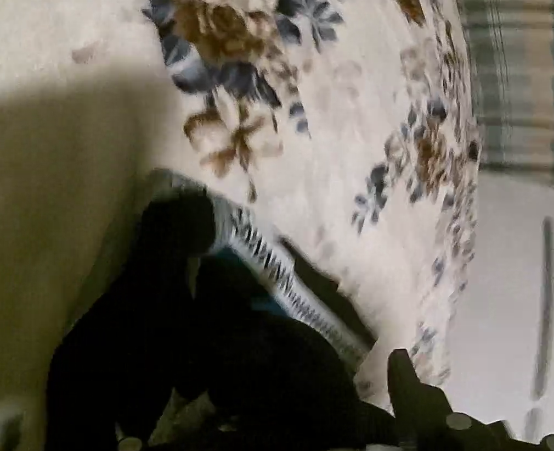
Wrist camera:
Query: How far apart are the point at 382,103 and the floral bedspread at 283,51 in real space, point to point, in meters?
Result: It comes to 0.151 m.
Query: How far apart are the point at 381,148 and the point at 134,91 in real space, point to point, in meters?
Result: It comes to 0.247 m.
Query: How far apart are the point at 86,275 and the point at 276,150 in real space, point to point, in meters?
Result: It comes to 0.125 m.
